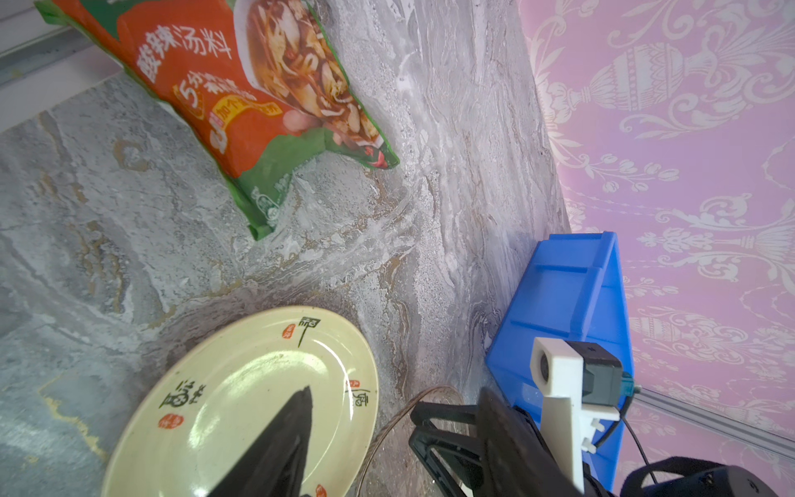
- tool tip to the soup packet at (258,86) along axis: 90 millimetres
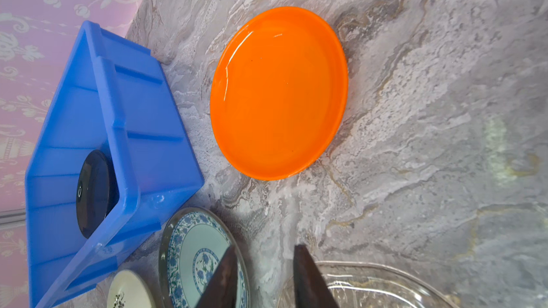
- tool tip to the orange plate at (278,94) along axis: 148 millimetres
